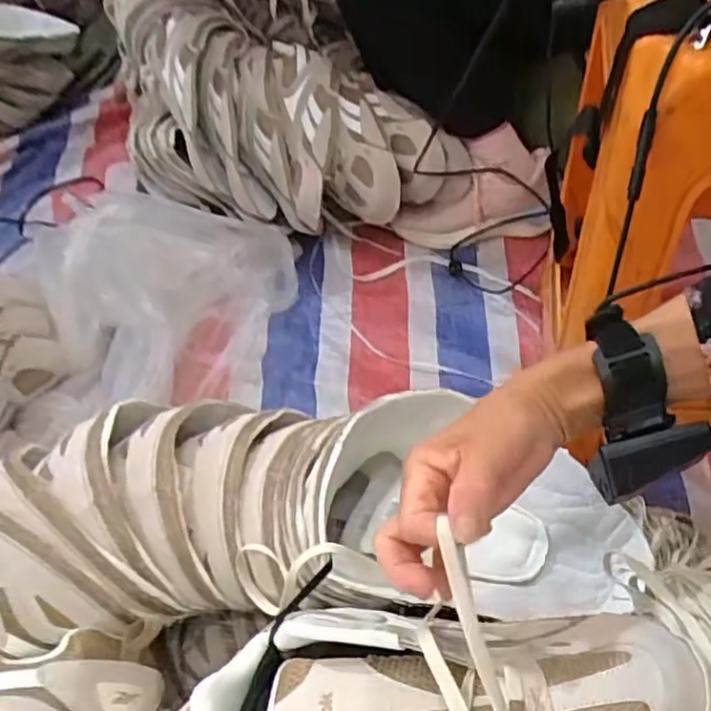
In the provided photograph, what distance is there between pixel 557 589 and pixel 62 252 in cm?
71.5

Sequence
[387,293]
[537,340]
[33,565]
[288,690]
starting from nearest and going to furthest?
[288,690], [33,565], [537,340], [387,293]

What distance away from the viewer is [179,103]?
963mm

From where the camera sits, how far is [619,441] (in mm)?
337

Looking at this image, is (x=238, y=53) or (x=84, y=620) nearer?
(x=84, y=620)

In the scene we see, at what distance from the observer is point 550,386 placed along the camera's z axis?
0.343 metres

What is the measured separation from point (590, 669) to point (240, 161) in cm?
84.2

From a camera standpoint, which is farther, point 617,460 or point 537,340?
point 537,340

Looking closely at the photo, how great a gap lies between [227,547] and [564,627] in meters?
0.257

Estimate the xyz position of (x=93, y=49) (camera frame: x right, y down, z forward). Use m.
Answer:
(-0.411, -0.495, 1.406)

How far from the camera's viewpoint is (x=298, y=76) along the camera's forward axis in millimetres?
964

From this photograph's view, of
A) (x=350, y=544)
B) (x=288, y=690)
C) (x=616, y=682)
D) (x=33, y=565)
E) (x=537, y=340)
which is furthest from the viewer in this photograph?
(x=537, y=340)

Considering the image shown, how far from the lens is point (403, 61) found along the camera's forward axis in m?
1.159

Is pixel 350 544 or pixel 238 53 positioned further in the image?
pixel 238 53

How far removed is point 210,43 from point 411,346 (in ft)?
1.414

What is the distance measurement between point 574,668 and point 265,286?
757 mm

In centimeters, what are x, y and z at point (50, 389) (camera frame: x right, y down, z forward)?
(-35.7, 5.9, 93.3)

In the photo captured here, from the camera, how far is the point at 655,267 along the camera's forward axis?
537 millimetres

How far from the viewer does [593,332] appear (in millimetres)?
346

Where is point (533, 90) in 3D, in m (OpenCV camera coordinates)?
(0.255, -0.352, 0.949)

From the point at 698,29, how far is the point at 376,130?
55.0cm

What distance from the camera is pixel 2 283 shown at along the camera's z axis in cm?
101.9

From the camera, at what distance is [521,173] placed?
3.187ft
